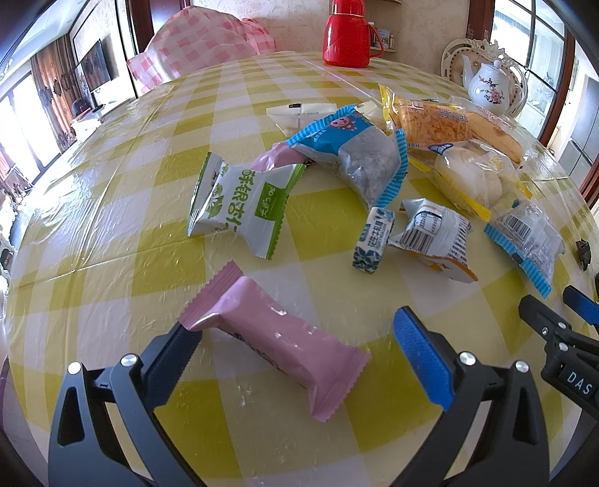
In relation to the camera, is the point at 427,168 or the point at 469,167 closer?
the point at 469,167

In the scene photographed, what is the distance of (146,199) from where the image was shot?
0.174 m

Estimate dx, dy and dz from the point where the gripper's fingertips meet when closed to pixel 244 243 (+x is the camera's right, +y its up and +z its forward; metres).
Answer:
(-0.035, 0.036, 0.015)

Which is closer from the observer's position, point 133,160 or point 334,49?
point 133,160

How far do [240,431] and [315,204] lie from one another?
0.150 meters

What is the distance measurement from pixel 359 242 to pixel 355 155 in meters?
0.067

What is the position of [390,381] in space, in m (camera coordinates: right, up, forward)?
(0.046, -0.069, 0.095)

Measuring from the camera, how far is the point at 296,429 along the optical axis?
83 mm

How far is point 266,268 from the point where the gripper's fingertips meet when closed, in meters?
0.029

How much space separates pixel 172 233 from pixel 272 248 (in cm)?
7.9

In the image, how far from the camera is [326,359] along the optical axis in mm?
83

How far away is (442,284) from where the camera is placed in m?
0.126

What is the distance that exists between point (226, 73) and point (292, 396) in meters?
0.694

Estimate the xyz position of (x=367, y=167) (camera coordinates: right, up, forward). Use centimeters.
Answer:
(4.7, 5.4, 14.7)

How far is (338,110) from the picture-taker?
17.1 centimetres

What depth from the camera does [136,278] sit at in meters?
0.128

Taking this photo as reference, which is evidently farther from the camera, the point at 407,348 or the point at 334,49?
the point at 334,49

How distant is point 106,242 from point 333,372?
0.647ft

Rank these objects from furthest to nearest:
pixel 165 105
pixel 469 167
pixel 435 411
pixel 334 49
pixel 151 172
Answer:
pixel 334 49 > pixel 165 105 > pixel 151 172 > pixel 469 167 > pixel 435 411

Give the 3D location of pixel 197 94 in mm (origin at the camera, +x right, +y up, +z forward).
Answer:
(-206, 307, 362)

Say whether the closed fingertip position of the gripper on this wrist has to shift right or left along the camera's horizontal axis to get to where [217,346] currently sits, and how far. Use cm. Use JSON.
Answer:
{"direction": "left", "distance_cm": 4.2}

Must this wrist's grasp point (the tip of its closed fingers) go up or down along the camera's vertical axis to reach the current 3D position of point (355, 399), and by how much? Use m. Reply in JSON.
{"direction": "down", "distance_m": 0.040}

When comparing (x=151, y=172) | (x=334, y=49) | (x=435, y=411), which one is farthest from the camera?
(x=334, y=49)

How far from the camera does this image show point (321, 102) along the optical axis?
0.968ft

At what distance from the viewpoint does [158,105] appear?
1.182ft

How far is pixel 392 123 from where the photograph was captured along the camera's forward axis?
7.38 inches

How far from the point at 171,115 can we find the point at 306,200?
317 millimetres
